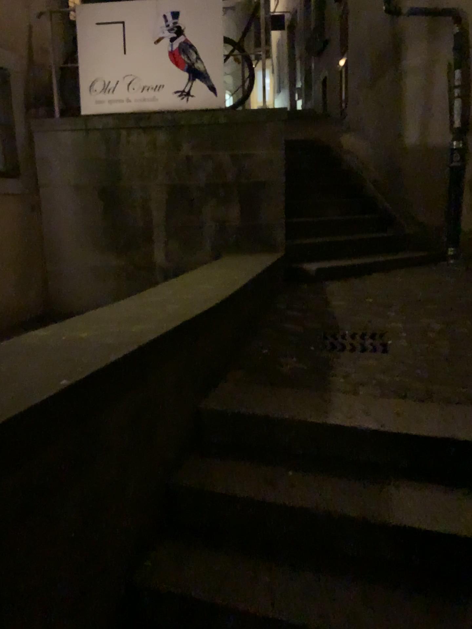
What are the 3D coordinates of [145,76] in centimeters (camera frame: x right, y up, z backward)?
(-77, 197, -446)

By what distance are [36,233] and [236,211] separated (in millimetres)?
1763

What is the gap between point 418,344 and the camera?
2.81 metres

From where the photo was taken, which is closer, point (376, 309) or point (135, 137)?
point (376, 309)

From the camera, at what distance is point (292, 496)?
1742mm

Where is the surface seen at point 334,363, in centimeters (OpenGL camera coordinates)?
(48, -27, -255)

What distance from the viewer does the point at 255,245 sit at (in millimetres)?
4598

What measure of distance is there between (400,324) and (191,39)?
299cm

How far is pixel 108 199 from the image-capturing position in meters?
4.63

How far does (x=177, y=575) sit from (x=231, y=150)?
141 inches

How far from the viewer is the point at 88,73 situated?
449 cm

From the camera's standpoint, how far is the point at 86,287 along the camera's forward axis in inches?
189

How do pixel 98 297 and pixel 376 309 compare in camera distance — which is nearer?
pixel 376 309

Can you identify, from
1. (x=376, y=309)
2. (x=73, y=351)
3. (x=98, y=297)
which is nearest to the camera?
(x=73, y=351)

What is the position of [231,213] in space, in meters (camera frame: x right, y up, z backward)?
(-0.03, 0.82, -4.56)

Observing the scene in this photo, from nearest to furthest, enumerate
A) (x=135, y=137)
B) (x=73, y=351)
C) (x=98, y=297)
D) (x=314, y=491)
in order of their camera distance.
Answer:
(x=73, y=351), (x=314, y=491), (x=135, y=137), (x=98, y=297)

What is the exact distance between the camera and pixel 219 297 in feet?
8.08

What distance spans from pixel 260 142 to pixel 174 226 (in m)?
1.03

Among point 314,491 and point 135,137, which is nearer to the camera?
point 314,491

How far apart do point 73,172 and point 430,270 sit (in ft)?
10.8

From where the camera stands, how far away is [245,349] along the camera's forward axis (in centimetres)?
280

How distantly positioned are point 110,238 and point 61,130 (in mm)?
1007

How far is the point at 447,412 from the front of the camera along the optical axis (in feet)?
6.34
